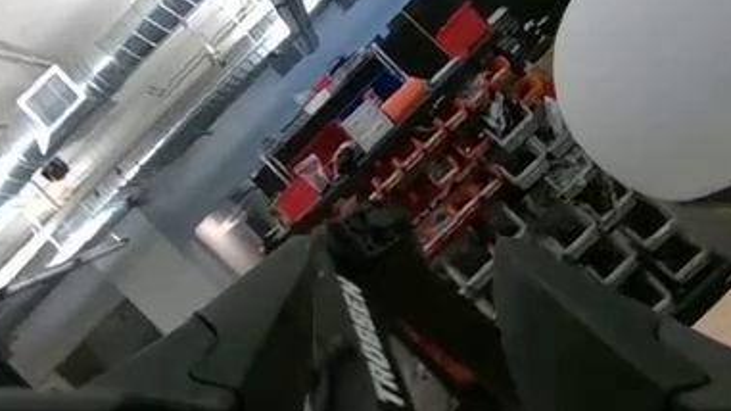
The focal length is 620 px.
**Question:** Is point [451, 95] in excess of 5 feet from the lens? (yes/no)
**Answer:** yes

**Question:** what is distance of point [14, 156] to the camera
In feet, please. Digits only.
**Answer:** 12.5

**Question:** Is point [156, 166] or point [614, 241] the nearer one?
**Answer:** point [614, 241]

**Question:** Does point [23, 264] appear deeper in the image than point [240, 317]? (yes/no)
**Answer:** yes

